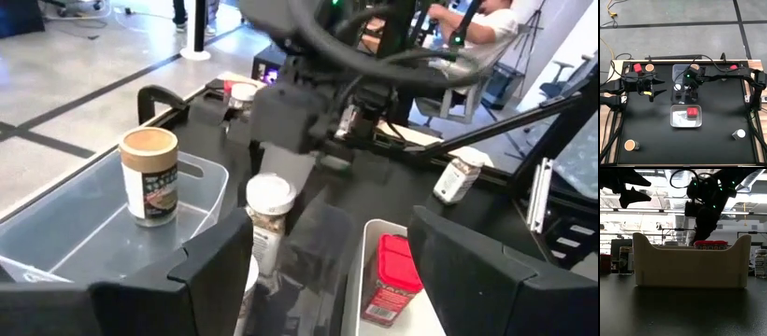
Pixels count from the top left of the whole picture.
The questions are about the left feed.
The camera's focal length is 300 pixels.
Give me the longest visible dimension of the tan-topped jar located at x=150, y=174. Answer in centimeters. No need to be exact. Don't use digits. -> Thirteen centimetres
